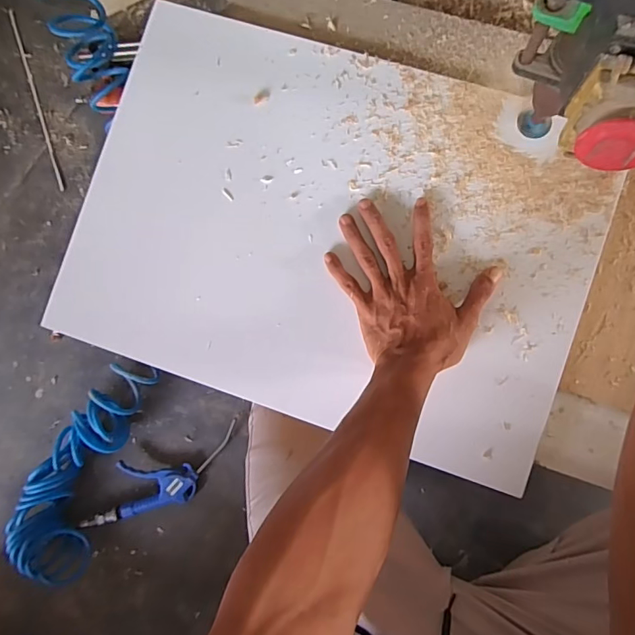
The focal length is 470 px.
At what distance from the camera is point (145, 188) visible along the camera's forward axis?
0.531 metres

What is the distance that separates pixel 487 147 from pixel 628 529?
1.199ft

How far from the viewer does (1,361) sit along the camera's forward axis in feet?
2.759

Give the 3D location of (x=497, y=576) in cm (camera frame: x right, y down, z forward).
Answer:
(18.2, 26.0, 46.7)

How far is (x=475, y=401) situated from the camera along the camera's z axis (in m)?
0.472

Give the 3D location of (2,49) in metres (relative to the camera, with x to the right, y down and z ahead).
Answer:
(-0.536, -0.459, 0.830)

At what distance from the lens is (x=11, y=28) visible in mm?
832

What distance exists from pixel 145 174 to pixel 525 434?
490 mm

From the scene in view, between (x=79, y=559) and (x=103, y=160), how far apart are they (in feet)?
2.078

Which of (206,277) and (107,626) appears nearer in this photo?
(206,277)

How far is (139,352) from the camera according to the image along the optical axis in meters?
0.526

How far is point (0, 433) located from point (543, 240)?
88.6cm

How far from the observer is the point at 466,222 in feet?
1.581

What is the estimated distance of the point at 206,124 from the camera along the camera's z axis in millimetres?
525

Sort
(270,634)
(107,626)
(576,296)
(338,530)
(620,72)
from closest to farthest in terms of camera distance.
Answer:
(620,72) → (270,634) → (338,530) → (576,296) → (107,626)

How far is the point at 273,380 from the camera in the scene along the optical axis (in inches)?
20.27

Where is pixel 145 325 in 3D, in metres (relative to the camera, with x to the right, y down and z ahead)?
(-0.186, 0.008, 0.526)

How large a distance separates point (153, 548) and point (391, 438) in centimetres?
59.2

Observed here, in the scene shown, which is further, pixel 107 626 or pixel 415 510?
pixel 107 626

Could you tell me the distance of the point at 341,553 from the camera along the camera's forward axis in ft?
0.977

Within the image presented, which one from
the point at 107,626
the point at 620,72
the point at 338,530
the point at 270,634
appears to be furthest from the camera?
the point at 107,626

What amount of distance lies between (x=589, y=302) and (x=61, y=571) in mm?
863

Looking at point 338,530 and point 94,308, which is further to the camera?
point 94,308
